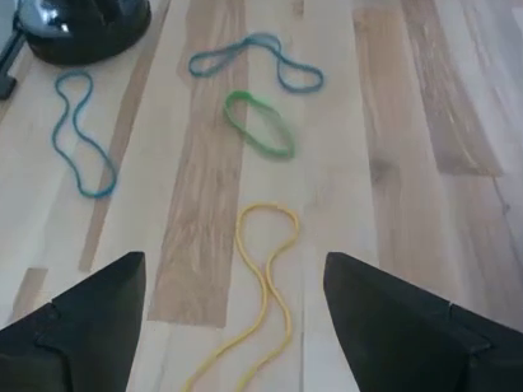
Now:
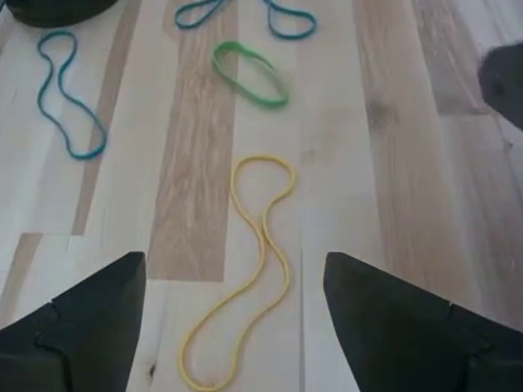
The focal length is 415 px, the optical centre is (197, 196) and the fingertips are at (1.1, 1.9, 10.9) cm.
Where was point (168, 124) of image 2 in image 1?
[177, 168]
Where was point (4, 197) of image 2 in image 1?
[13, 231]
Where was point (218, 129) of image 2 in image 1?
[225, 175]
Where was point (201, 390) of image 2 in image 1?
out of view
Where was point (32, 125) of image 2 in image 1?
[45, 161]
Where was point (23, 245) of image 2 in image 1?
[29, 279]
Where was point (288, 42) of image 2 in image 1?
[296, 95]
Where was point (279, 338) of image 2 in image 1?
[279, 387]
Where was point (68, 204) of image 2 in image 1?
[75, 241]
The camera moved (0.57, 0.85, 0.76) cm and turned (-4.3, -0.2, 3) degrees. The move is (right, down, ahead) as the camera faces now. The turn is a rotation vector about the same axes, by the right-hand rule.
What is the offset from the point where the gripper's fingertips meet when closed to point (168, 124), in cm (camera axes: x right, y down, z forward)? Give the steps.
Match in image 1: (177, 168)
Lens distortion: small
Corrected for the turn = (177, 168) rotated by (4.3, 0.2, -3) degrees = (176, 138)
Parallax in y = 138 - 124 = 14 px
Pixels from centre = 138 - 196 = -58 px
Depth = (focal length * move down - pixels from centre * move ahead) / parallax = (415 * 0.85 - (-58) * 0.76) / 14 = (352.75 - (-44.08)) / 14 = 396.83 / 14 = 28.3 cm
Right of the camera = (x - centre x) * depth / focal length = (168 - 197) * 28.3 / 415 = -2.0 cm
Down from the camera = (y - centre y) * depth / focal length = (124 - 196) * 28.3 / 415 = -4.9 cm
Offset = (right, down, depth) - fingertips = (-2.0, -4.9, 28.3) - (1.1, 1.9, 10.9) = (-3.1, -6.8, 17.4) cm
Would the fingertips close on that exact spot? no
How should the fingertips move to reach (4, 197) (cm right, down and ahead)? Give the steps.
Match in image 1: (13, 231)
Lens distortion: small
Corrected for the turn = (13, 231) rotated by (4.3, 0.2, -3) degrees = (17, 209)
Parallax in x = 17 - 4 = 13 px
Pixels from centre = 17 - 197 = -180 px
Depth = (focal length * move right - pixels from centre * move ahead) / parallax = (415 * 0.57 - (-180) * 0.76) / 13 = (236.55 - (-136.8)) / 13 = 373.35 / 13 = 28.7 cm
Right of the camera = (x - centre x) * depth / focal length = (4 - 197) * 28.7 / 415 = -13.3 cm
Down from the camera = (y - centre y) * depth / focal length = (197 - 196) * 28.7 / 415 = 0.1 cm
Offset = (right, down, depth) - fingertips = (-13.3, 0.1, 28.7) - (1.1, 1.9, 10.9) = (-14.4, -1.8, 17.8) cm
Would the fingertips close on that exact spot? no
